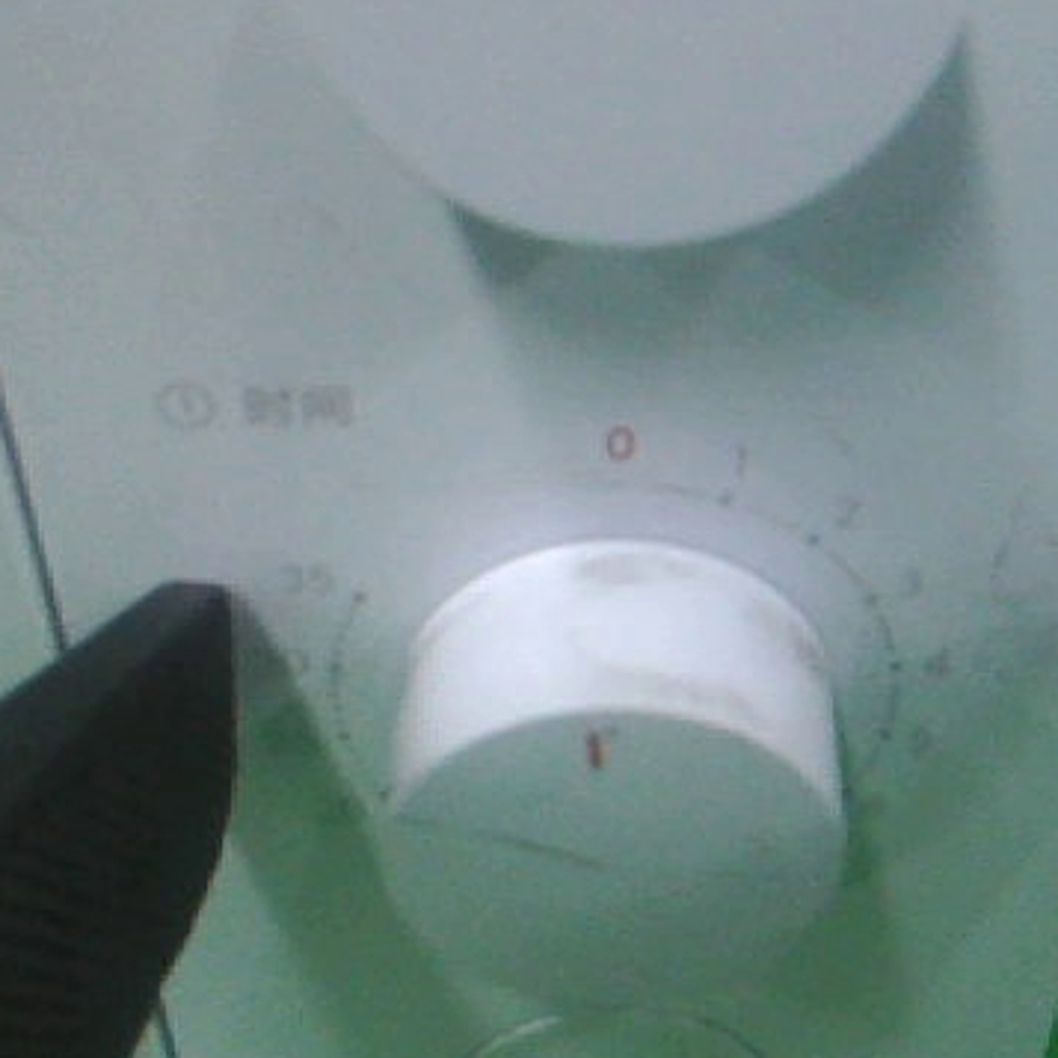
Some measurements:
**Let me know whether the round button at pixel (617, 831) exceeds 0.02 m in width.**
yes

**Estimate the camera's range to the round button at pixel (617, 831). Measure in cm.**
That's 11.2 cm.

